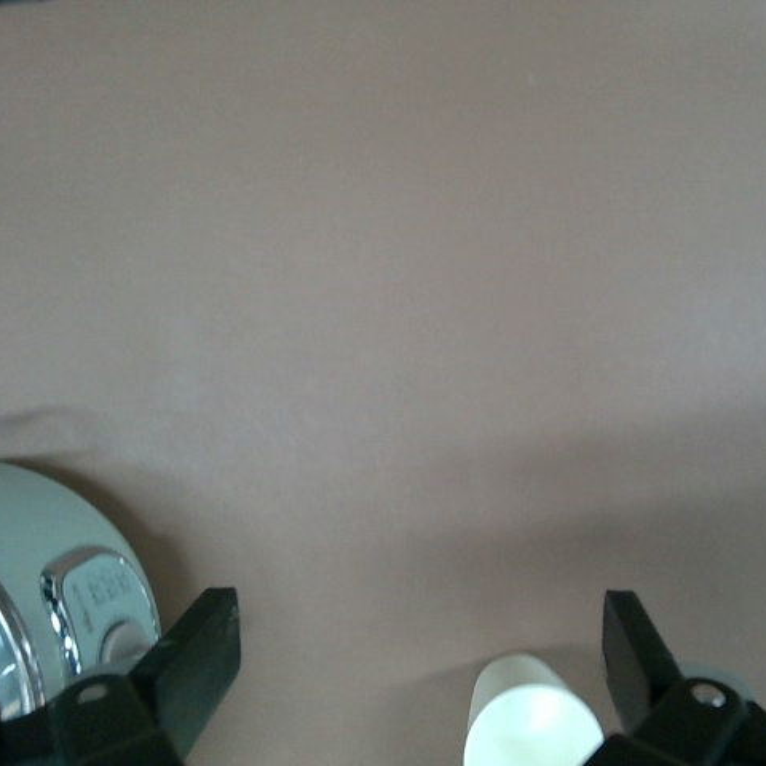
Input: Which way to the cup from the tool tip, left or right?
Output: right
